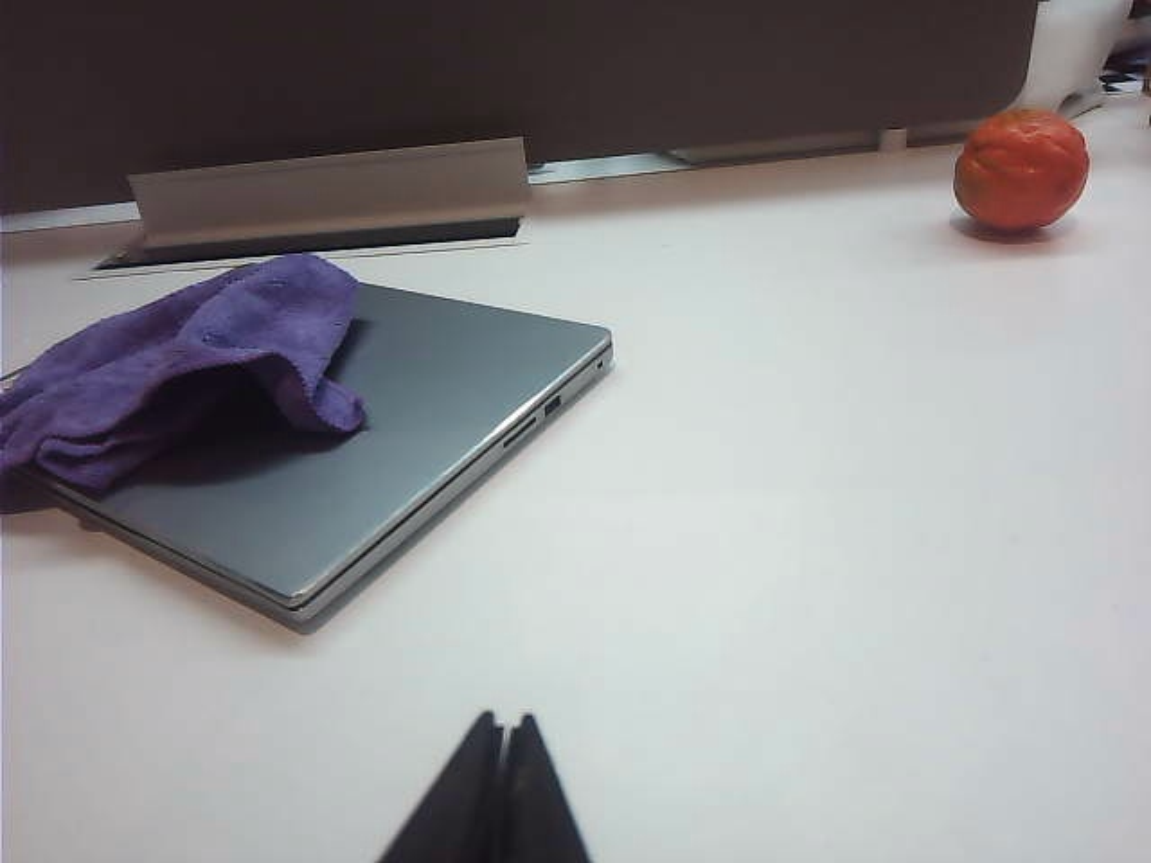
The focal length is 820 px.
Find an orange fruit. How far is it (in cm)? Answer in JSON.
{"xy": [1018, 169], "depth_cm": 49.8}
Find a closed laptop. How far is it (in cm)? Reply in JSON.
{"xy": [414, 452], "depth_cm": 36.6}
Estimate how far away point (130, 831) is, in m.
0.245
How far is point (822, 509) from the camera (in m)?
0.332
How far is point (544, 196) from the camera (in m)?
0.733
